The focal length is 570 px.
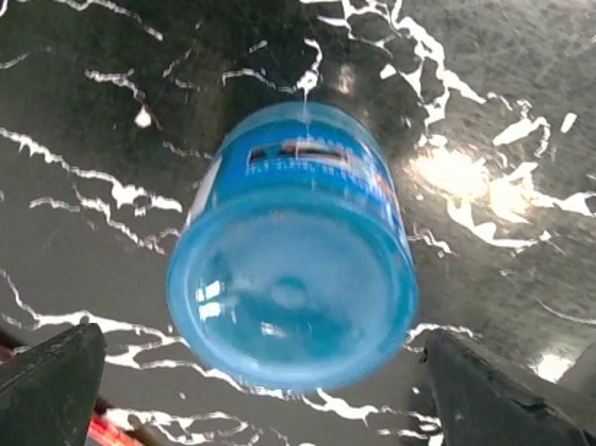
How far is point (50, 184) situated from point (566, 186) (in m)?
0.187

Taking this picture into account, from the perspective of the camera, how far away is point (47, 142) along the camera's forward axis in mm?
202

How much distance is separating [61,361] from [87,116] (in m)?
0.107

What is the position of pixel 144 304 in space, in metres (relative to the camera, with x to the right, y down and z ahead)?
(-0.065, 0.034, 0.233)

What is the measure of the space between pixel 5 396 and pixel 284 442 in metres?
0.200

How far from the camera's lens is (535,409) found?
0.091 m

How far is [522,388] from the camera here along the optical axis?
99mm

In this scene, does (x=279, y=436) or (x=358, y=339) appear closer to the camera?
(x=358, y=339)

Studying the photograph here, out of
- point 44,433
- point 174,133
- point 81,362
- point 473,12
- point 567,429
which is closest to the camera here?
point 567,429

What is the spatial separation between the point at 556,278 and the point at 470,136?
7.0cm

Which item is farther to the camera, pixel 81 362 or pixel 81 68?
pixel 81 68

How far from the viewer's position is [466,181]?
20.2cm

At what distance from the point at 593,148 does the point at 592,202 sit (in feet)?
0.067

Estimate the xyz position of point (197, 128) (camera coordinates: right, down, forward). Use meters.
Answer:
(-0.035, -0.033, 0.197)

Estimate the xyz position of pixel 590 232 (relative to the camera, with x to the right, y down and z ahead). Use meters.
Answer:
(0.107, 0.004, 0.210)

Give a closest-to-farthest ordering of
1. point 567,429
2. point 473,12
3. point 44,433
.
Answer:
1. point 567,429
2. point 44,433
3. point 473,12

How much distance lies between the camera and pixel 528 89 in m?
0.187

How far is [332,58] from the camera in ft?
0.606

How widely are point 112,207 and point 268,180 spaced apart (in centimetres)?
9.9

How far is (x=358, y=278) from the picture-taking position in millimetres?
140

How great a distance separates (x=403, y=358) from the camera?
241mm

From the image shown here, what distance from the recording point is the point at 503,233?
21.1 cm
